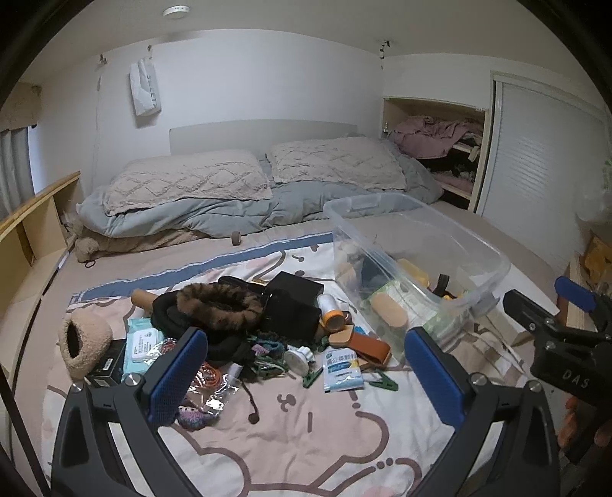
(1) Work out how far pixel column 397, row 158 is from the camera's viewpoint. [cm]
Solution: About 114.0 centimeters.
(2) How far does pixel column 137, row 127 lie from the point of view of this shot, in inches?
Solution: About 31.8 inches.
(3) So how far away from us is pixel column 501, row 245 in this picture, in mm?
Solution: About 788 millimeters.
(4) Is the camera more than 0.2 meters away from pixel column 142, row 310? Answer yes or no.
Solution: Yes.
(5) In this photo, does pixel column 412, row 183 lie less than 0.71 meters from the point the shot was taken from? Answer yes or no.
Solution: No.
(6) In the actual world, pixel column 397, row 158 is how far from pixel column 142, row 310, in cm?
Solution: About 133.2 centimeters.
